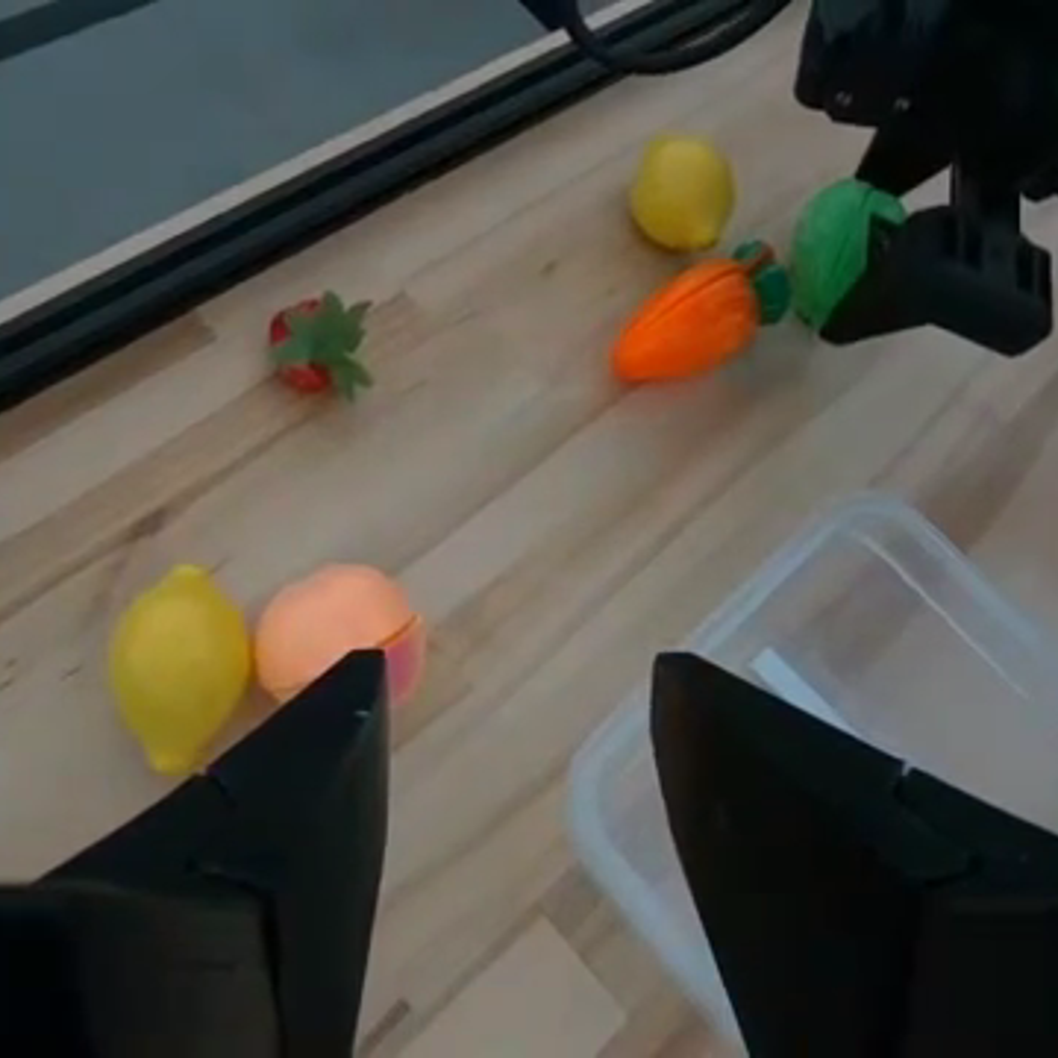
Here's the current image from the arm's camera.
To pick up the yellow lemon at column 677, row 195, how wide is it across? around 0.042m
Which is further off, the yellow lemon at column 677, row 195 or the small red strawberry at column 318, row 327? the yellow lemon
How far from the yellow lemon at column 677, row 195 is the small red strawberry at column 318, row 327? around 0.175m
